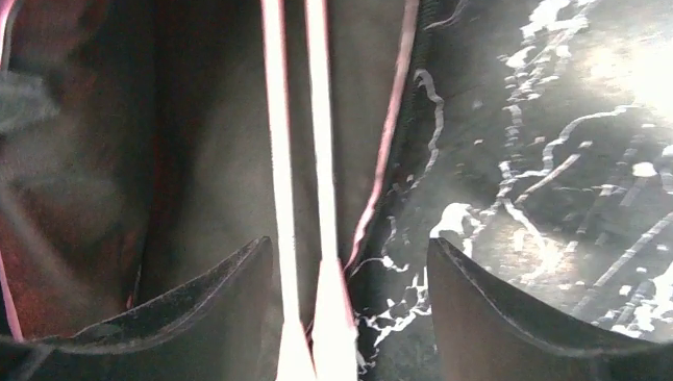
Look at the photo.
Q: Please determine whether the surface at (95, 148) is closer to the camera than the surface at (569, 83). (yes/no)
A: Yes.
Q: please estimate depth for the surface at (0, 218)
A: Around 0.156 m.
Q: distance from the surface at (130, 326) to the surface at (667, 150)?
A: Around 0.214 m.
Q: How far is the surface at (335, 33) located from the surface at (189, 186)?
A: Around 0.144 m.
